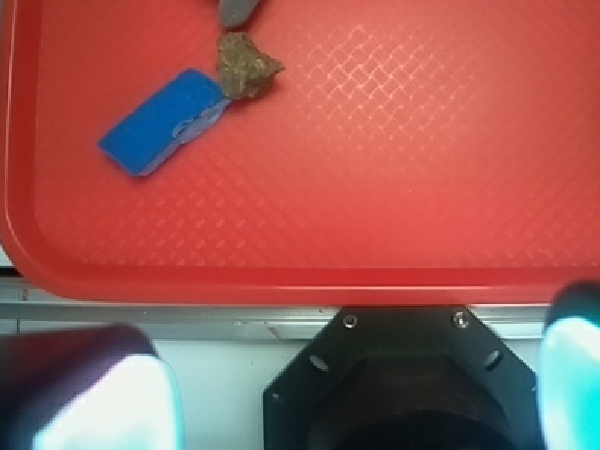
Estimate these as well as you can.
longest dimension the blue sponge at [192, 102]
Give it in millimetres.
67 mm
narrower than 40 mm, the blue sponge at [192, 102]?
yes
What's the distance to the blue sponge at [192, 102] from the camera position? Give it in millimetres.
258 mm
